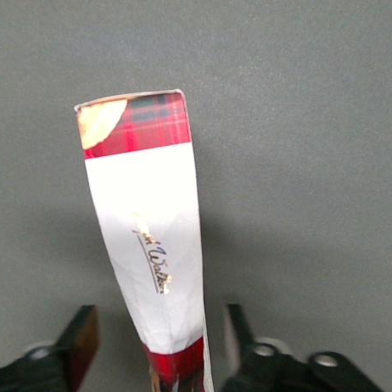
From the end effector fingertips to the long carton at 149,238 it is 63 mm.
